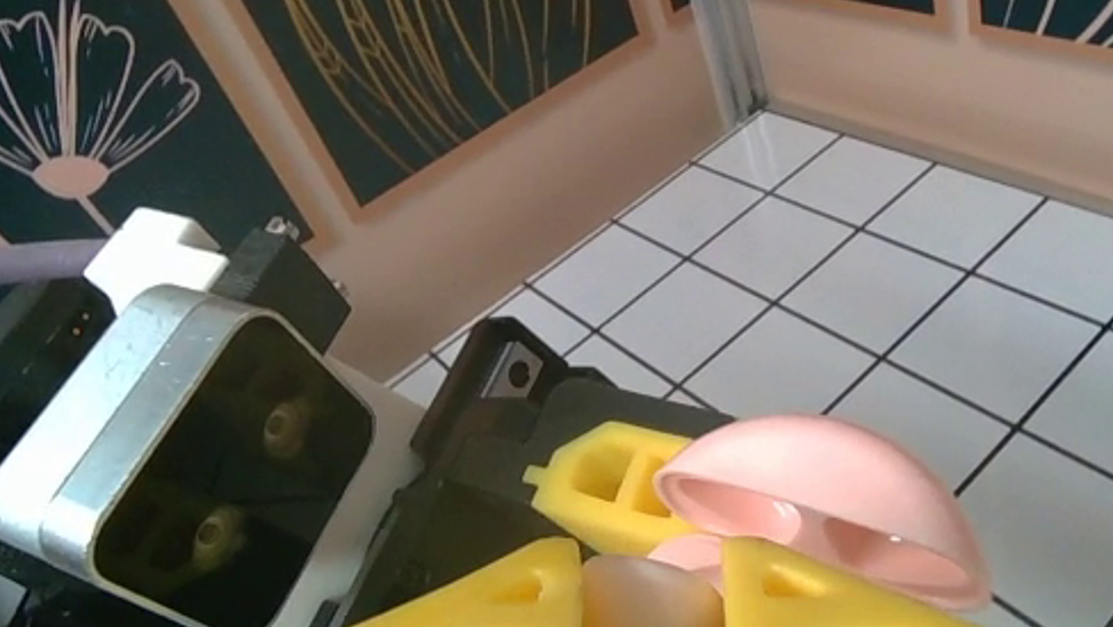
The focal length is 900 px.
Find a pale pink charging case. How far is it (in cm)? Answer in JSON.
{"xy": [822, 489], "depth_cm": 12.0}
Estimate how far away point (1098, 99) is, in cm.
64.0
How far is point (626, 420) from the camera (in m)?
0.163
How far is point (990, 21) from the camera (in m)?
0.672
